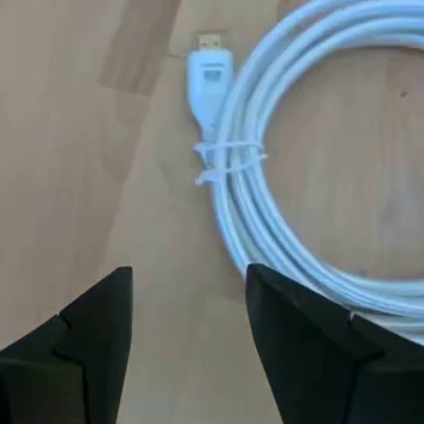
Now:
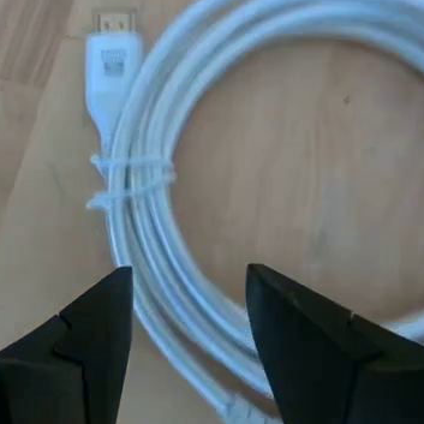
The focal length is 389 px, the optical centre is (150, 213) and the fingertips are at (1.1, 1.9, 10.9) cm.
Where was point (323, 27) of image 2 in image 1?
[382, 36]
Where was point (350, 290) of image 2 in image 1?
[417, 249]
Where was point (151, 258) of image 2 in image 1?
[251, 224]
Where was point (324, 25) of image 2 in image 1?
[383, 35]
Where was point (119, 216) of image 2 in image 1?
[223, 189]
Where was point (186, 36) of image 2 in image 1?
[274, 46]
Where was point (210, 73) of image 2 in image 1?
[291, 76]
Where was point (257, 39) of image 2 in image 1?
[327, 48]
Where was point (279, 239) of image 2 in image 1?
[355, 209]
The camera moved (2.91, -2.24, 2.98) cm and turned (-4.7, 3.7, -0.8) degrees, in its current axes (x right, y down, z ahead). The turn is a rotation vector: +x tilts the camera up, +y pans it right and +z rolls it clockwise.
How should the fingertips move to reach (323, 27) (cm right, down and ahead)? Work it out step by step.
Match in image 1: (382, 36)
Lens distortion: small
With the camera's turn undone = (382, 36) rotated by (4.7, -3.7, 0.8) degrees = (360, 6)
Shift in x = 360 − 323 = 37 px
Pixels from centre = 360 − 150 = 210 px
Depth = (focal length × move right − pixels from centre × move ahead) / shift = (389 × 2.91 − 210 × 2.98) / 37 = (1131.99 − 625.8) / 37 = 506.19 / 37 = 13.7 cm
Right of the camera = (x − centre x) × depth / focal length = (323 − 150) × 13.7 / 389 = 6.1 cm
Down from the camera = (y − centre y) × depth / focal length = (27 − 213) × 13.7 / 389 = -6.6 cm
From the fingertips = (right, down, depth) − fingertips = (6.1, -6.6, 13.7) − (1.1, 1.9, 10.9) = (5.0, -8.5, 2.8) cm
Between the fingers? no
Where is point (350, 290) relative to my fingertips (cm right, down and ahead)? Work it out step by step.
Match in image 1: (417, 249)
Lens distortion: small
With the camera's turn undone = (417, 249) rotated by (4.7, -3.7, 0.8) degrees = (380, 220)
Shift in y = 220 − 290 = -70 px
Pixels from centre = 220 − 213 = 7 px
Depth = (focal length × move down − pixels from centre × move ahead) / shift = (389 × (-2.24) − 7 × 2.98) / (-70) = (-871.36 − 20.86) / (-70) = -892.22 / (-70) = 12.7 cm
Right of the camera = (x − centre x) × depth / focal length = (350 − 150) × 12.7 / 389 = 6.5 cm
Down from the camera = (y − centre y) × depth / focal length = (290 − 213) × 12.7 / 389 = 2.5 cm
From the fingertips = (right, down, depth) − fingertips = (6.5, 2.5, 12.7) − (1.1, 1.9, 10.9) = (5.4, 0.6, 1.8) cm
Between the fingers? no
